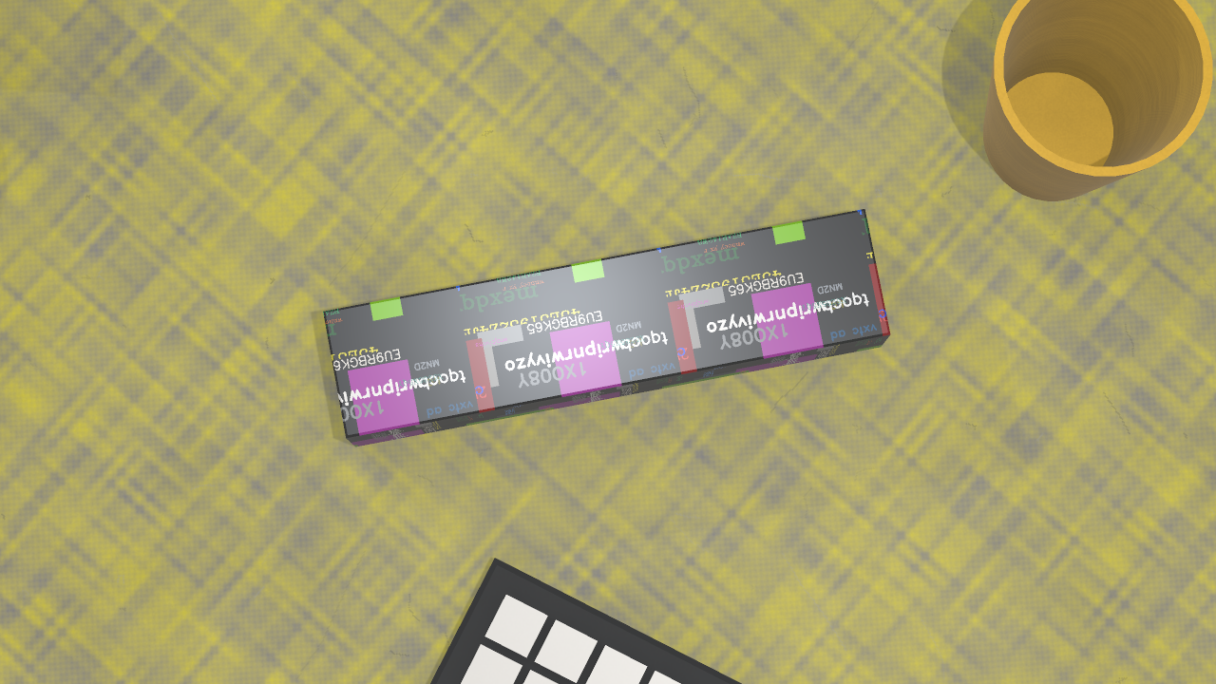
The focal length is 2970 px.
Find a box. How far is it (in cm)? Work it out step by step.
Position in the image: (606, 328)
Edges: (335, 379), (878, 277)
Apparent size = sqrt((878 - 335)^2 + (379 - 277)^2) = 552 px
Real size: about 18.6 cm
Distance = focal length * real size / apparent size = 2970 * 18.6 / 552 = 100.1 cm
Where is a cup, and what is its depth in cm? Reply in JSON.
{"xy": [1092, 91], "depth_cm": 104.6}
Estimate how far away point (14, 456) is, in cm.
103.6
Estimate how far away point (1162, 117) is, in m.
0.979
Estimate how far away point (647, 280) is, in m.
1.003
